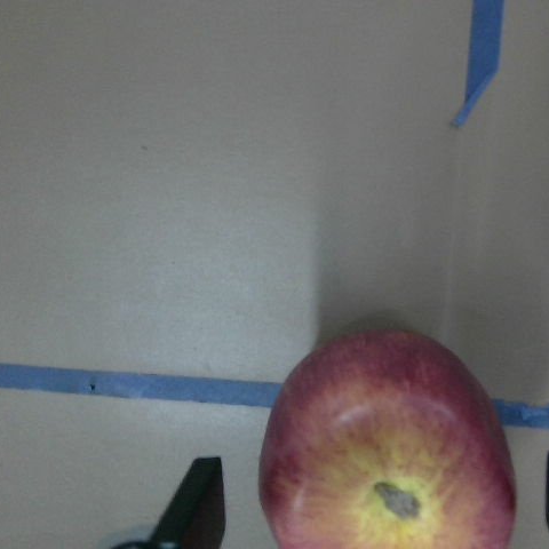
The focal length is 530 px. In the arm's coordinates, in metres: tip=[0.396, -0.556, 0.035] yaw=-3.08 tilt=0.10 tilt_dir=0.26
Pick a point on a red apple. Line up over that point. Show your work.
Red apple: pixel (387, 456)
Going straight down, the gripper lands at: (382, 469)
Offset right in the picture: about 0.002 m
Offset up in the picture: about 0.016 m
Picture right, in the arm's axes = (cos(yaw), sin(yaw)) = (cos(-3.08), sin(-3.08)) = (-0.998, -0.062)
Picture up, in the arm's axes = (-sin(yaw), cos(yaw)) = (0.062, -0.998)
Move = offset right * picture right + offset up * picture up = 0.002 * (-0.998, -0.062) + 0.016 * (0.062, -0.998) = (-0.001, -0.016) m
Goal = tip + move = (0.396, -0.556) + (-0.001, -0.016) = (0.395, -0.572) m
Distance to move = sqrt((-0.001)^2 + (-0.016)^2) = 0.016 m
Lined up before moving (within 0.02 m)? 0.016 < 0.02, so yes
